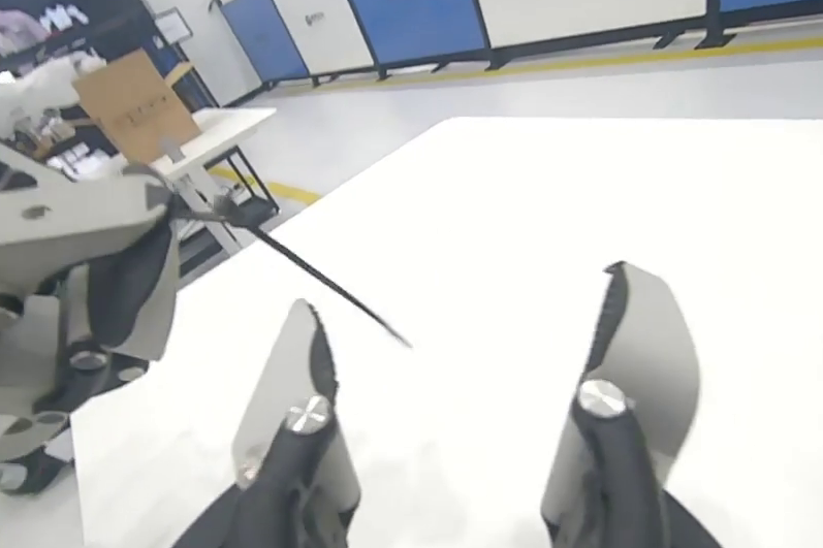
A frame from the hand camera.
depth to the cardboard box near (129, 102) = 1.35 m
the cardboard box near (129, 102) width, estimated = 0.23 m
